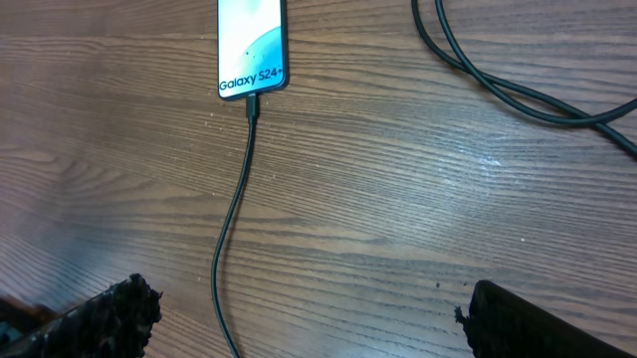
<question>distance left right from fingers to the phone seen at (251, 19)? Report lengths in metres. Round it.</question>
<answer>left 0.06</answer>
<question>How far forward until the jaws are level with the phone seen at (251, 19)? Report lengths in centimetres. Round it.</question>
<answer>27</answer>
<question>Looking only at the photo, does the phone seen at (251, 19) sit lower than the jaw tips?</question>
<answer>no</answer>
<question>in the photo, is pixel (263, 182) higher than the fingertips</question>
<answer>yes</answer>
